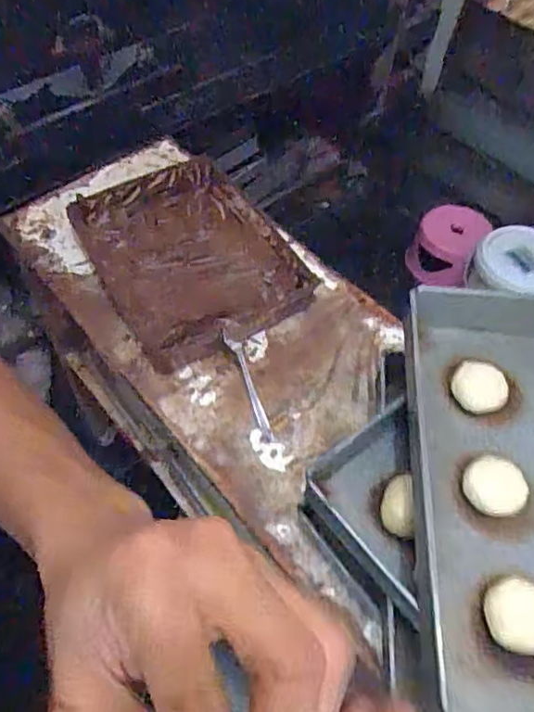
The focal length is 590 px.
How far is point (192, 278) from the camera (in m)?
0.952
